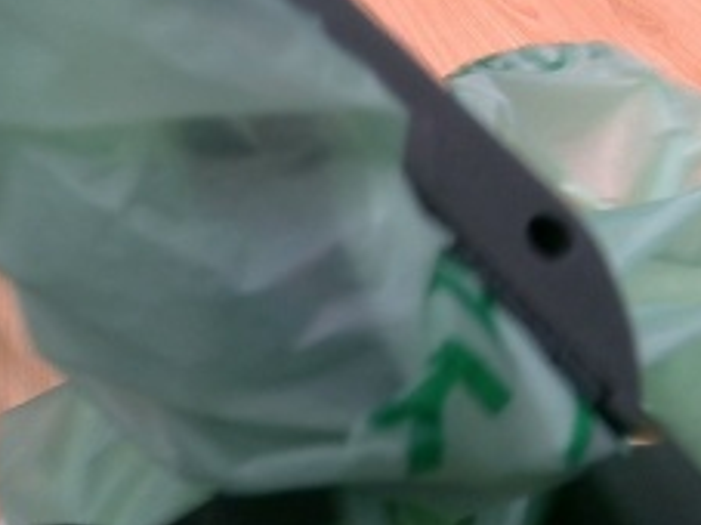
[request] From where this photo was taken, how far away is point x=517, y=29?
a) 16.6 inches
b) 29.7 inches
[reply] a) 16.6 inches
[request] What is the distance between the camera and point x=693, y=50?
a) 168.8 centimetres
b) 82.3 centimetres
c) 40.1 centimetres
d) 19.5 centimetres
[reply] c) 40.1 centimetres
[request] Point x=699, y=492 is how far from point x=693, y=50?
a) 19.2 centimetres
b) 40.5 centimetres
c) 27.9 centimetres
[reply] b) 40.5 centimetres
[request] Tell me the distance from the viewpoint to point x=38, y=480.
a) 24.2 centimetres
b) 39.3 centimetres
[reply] a) 24.2 centimetres
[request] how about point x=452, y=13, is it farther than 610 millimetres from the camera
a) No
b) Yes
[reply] a) No
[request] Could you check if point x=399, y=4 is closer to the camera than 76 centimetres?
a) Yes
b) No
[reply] a) Yes
